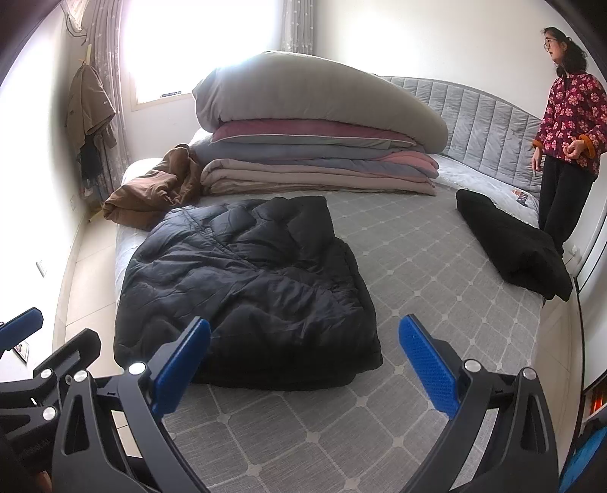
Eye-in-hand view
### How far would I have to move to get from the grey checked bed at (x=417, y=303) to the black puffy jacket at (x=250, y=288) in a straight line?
11.5 inches

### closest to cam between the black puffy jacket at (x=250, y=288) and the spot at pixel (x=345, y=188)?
the black puffy jacket at (x=250, y=288)

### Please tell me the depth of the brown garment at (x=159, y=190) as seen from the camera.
18.9 inches

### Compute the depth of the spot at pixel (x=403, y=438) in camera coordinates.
6.6 inches

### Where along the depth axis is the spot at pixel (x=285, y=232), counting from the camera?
10.8 inches

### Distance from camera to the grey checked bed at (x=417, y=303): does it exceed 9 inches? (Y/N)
Y

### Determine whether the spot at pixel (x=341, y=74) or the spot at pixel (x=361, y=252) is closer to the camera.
the spot at pixel (x=361, y=252)

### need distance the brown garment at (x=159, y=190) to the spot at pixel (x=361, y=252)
19.5 inches

